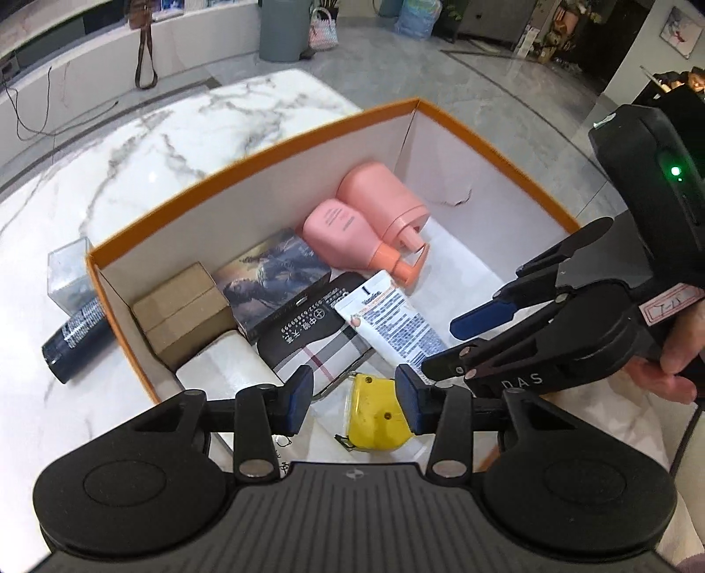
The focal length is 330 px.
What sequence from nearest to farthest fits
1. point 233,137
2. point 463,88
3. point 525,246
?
point 525,246 < point 233,137 < point 463,88

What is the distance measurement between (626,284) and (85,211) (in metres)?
0.467

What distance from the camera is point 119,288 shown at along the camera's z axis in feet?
0.545

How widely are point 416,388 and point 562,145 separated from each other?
1959 mm

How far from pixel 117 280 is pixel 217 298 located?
67 mm

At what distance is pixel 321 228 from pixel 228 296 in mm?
92

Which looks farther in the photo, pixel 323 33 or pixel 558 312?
pixel 323 33

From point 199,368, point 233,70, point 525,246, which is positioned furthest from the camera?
point 233,70

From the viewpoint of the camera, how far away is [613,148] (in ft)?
0.255

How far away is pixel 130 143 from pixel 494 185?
448 millimetres

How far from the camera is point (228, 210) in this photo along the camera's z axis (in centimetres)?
20.4

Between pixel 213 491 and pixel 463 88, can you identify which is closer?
pixel 213 491

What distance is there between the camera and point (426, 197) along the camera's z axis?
334 millimetres

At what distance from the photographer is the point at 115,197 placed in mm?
293

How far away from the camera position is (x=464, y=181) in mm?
288

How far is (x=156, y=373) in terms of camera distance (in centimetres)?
14.8

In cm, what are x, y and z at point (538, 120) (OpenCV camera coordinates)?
(109.7, -103.3, 152.8)

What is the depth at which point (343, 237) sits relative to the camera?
0.262 m

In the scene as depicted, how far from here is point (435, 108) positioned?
26.1 cm

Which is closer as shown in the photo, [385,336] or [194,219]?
[194,219]

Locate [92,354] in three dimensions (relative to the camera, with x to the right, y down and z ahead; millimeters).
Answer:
(-208, 47, 198)

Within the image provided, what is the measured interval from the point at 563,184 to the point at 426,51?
4.276ft

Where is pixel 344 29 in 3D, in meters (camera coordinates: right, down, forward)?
(-0.062, -1.787, 1.691)
